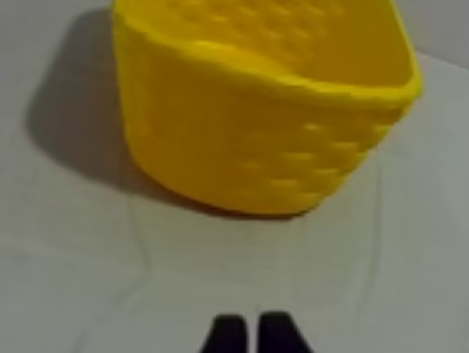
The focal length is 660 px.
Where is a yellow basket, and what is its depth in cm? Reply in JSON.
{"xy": [269, 75], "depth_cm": 32.7}
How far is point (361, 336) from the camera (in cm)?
37.4
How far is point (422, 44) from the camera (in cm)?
70.4
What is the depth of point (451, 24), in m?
0.68
